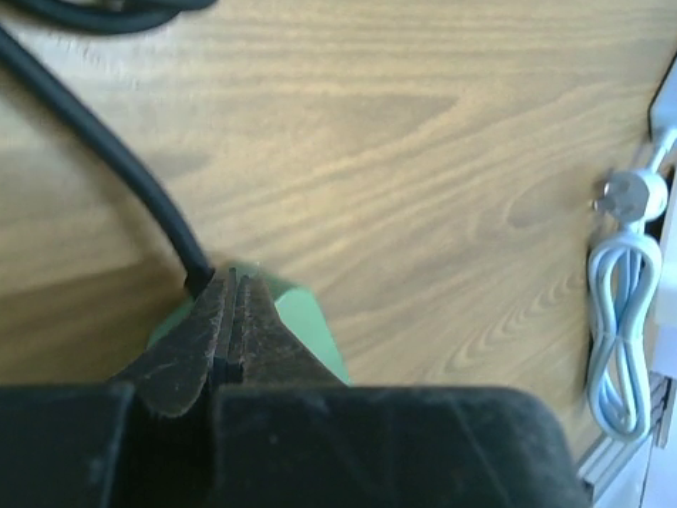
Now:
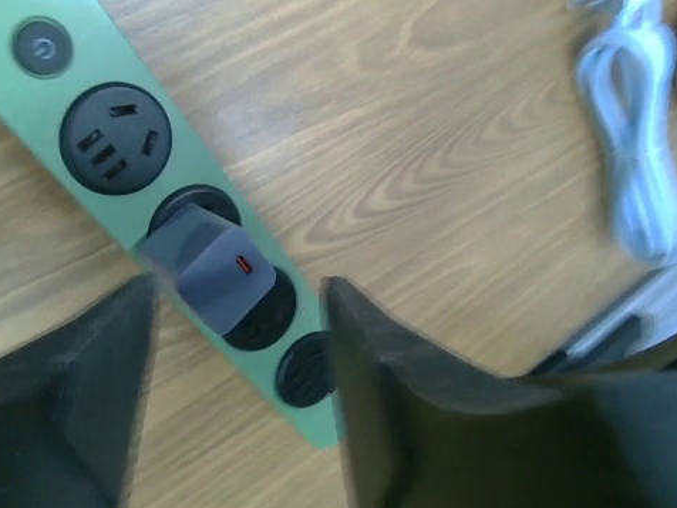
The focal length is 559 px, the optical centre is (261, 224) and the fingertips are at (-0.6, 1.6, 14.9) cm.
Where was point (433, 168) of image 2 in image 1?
[498, 332]
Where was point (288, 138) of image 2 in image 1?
[420, 292]
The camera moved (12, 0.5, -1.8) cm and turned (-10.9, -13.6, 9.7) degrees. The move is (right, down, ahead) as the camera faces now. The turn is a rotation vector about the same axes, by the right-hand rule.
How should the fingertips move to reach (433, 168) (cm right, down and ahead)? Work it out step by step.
Match in image 1: (498, 332)
Lens distortion: small
Corrected for the turn = (498, 332) rotated by (10.9, 13.6, -9.7) degrees = (679, 173)
Shift in x = 679 - 433 = 246 px
Pixels from centre = 679 - 261 = 418 px
Depth = (focal length × move right - pixels from centre × move ahead) / shift = (559 × 12 - 418 × (-1.8)) / 246 = (6708 - (-752.4)) / 246 = 7460.4 / 246 = 30.3 cm
Right of the camera = (x - centre x) × depth / focal length = (433 - 261) × 30.3 / 559 = 9.3 cm
Down from the camera = (y - centre y) × depth / focal length = (168 - 224) × 30.3 / 559 = -3.0 cm
From the fingertips = (right, down, depth) - fingertips = (9.3, -3.0, 30.3) - (-0.6, 1.6, 14.9) = (9.9, -4.6, 15.4) cm
Between the fingers? no
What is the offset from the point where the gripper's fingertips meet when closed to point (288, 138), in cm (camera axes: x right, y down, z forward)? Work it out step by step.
Match in image 1: (420, 292)
Lens distortion: small
Corrected for the turn = (420, 292) rotated by (10.9, 13.6, -9.7) degrees = (578, 144)
Shift in x = 578 - 288 = 290 px
Pixels from centre = 578 - 261 = 317 px
Depth = (focal length × move right - pixels from centre × move ahead) / shift = (559 × 12 - 317 × (-1.8)) / 290 = (6708 - (-570.6)) / 290 = 7278.6 / 290 = 25.1 cm
Right of the camera = (x - centre x) × depth / focal length = (288 - 261) × 25.1 / 559 = 1.2 cm
Down from the camera = (y - centre y) × depth / focal length = (138 - 224) × 25.1 / 559 = -3.9 cm
From the fingertips = (right, down, depth) - fingertips = (1.2, -3.9, 25.1) - (-0.6, 1.6, 14.9) = (1.8, -5.5, 10.2) cm
Between the fingers? no
